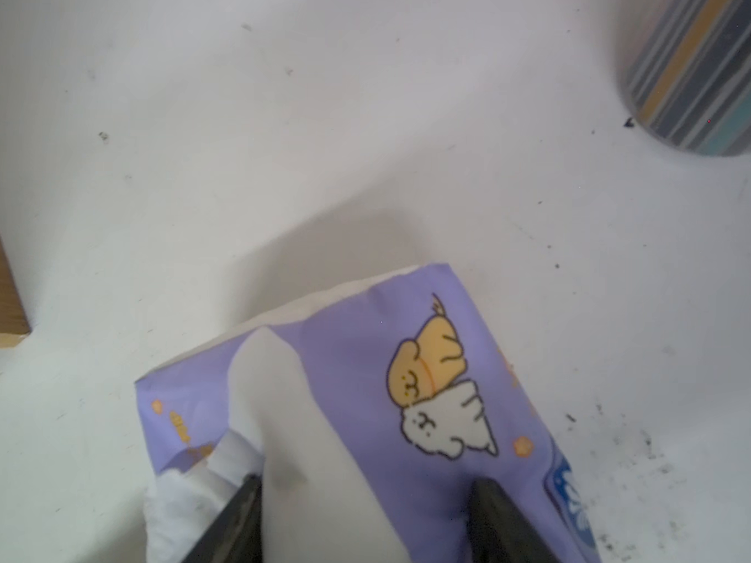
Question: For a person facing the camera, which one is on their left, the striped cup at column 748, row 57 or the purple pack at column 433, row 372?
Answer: the striped cup

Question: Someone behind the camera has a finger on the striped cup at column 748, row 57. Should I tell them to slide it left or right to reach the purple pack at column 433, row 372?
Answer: left

